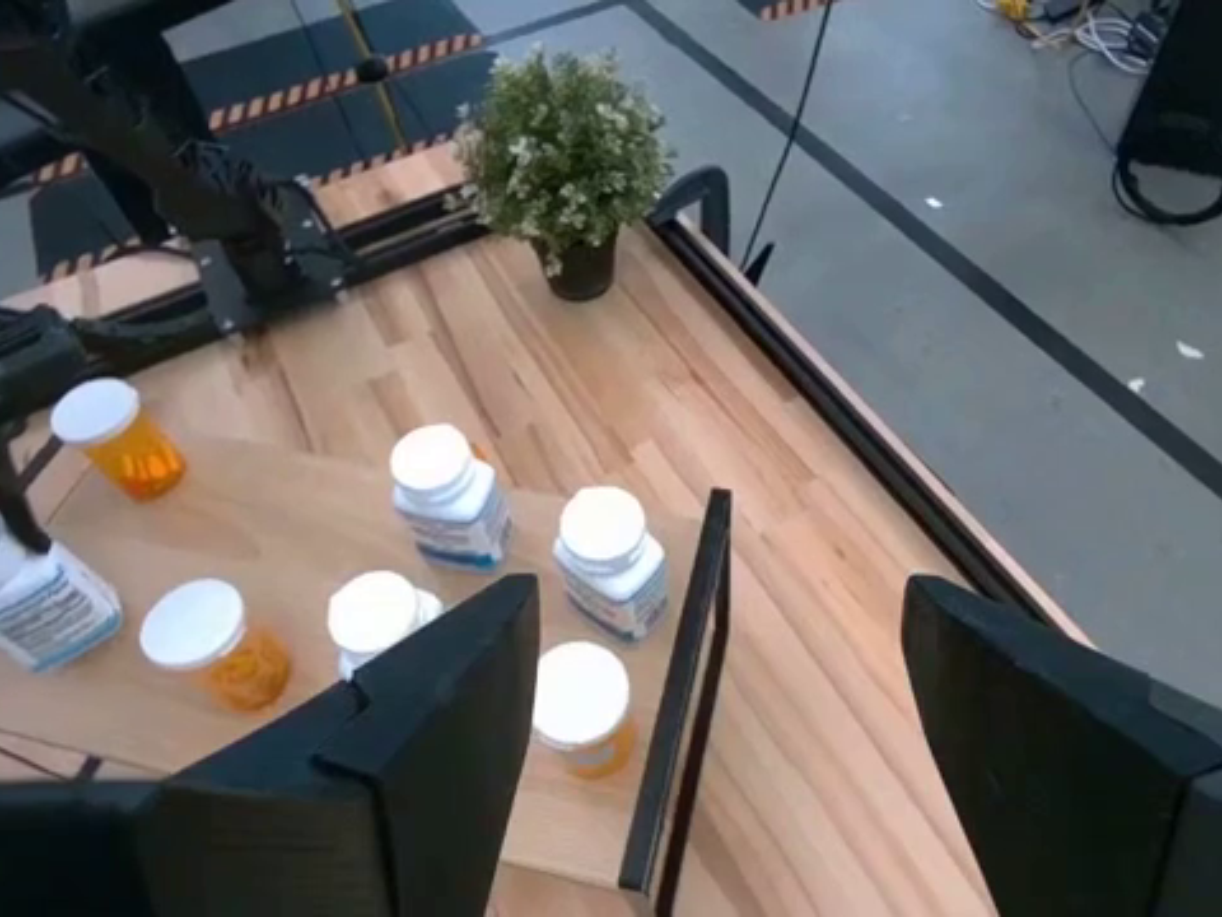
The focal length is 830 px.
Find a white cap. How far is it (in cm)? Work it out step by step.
Location: (192, 627)
Edge pixels: (143, 624), (243, 624)
Span in the image = 243 - 143 = 100 px
Actual span ≈ 4.7 cm
Distance = focal length × actual span / span in the image = 830 × 4.7 / 100 = 39.0 cm
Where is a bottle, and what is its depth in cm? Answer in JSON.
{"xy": [29, 599], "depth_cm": 39.5}
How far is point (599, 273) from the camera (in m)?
0.78
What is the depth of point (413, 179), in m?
0.93
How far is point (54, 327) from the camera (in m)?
0.36
